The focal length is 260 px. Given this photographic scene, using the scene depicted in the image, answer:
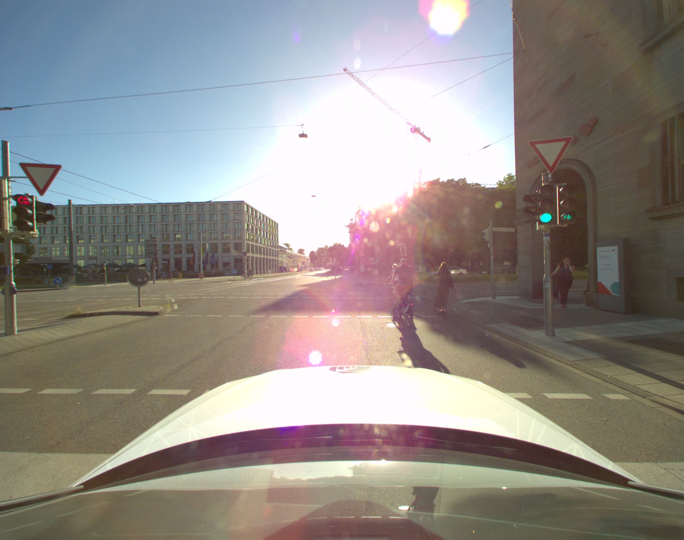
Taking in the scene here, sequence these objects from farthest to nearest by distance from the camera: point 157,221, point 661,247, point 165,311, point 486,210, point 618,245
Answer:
point 157,221
point 486,210
point 165,311
point 618,245
point 661,247

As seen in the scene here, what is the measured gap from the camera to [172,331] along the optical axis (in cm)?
620

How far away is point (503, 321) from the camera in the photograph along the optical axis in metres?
7.04

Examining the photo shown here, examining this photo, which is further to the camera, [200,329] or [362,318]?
[362,318]

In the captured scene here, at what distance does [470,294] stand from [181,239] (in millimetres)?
88244

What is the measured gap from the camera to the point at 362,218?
154ft

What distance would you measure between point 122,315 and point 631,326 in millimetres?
13595

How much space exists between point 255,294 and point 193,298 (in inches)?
124

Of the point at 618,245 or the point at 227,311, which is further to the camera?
the point at 227,311

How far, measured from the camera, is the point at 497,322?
6.88m

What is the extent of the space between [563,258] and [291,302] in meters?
10.2

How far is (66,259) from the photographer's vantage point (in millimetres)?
79548

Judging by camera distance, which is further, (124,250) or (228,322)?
(124,250)

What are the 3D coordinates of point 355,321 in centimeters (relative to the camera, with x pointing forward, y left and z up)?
(745, -25, -153)

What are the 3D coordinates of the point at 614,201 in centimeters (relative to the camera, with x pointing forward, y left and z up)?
(717, -749, 184)

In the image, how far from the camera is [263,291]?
16.8m

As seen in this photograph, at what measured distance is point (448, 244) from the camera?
3900 cm

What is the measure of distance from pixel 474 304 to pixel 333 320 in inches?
230

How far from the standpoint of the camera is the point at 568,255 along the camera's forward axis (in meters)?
8.31

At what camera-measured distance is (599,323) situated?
590 cm

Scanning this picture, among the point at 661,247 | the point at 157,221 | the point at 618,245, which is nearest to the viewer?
the point at 661,247

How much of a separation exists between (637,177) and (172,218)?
96466 mm

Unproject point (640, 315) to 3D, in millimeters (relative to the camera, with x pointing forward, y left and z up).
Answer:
(6244, -7168, -1134)
